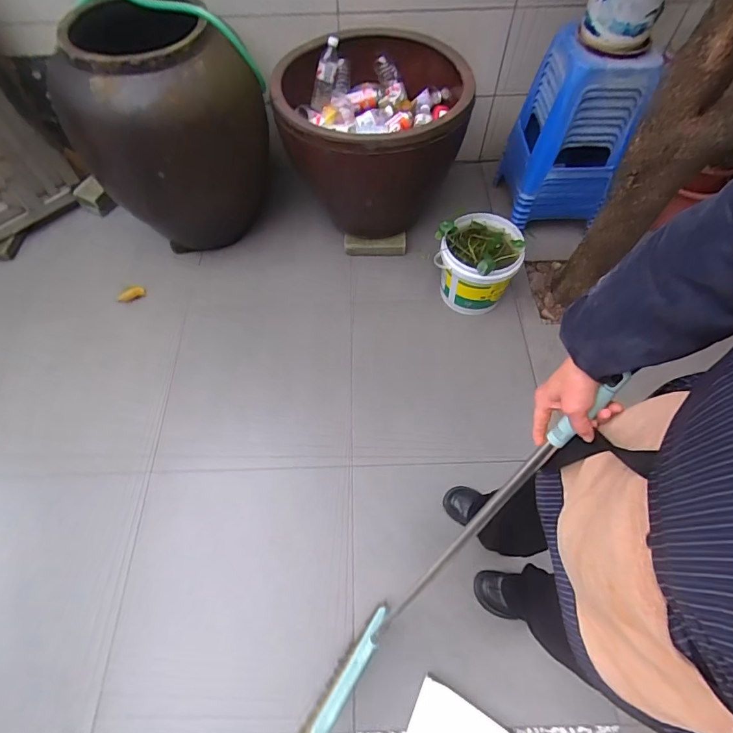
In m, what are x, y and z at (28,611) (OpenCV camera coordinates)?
(-0.848, 0.610, 1.154)

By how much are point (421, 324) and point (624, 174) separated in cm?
73.0

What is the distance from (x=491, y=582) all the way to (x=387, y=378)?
64.5 cm

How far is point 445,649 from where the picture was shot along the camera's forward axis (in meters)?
1.114

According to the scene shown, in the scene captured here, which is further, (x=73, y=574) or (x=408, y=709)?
(x=73, y=574)

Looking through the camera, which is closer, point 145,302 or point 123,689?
point 123,689

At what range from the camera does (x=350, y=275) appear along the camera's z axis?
160.5 centimetres

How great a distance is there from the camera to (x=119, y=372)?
1.446 m

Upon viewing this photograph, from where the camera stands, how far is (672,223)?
41.8 cm

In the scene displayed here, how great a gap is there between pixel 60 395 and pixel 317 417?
2.649ft

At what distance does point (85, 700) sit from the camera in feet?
3.529

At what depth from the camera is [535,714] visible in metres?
1.041

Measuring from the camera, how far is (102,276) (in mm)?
1645

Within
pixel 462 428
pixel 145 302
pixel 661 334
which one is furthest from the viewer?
pixel 145 302

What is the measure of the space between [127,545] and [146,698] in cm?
35.5

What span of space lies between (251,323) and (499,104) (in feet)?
4.257

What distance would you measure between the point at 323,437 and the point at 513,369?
65.3 cm

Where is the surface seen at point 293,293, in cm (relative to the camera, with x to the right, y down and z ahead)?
(-26.4, -27.1, 157.4)

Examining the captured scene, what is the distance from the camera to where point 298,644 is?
3.728 feet

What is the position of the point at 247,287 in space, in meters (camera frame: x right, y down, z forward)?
(-0.438, -0.299, 1.599)

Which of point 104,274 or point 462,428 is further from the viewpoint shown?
point 104,274

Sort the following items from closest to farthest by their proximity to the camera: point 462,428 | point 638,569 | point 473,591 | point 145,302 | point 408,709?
point 638,569, point 408,709, point 473,591, point 462,428, point 145,302

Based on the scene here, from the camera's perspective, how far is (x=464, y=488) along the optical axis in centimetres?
123.7
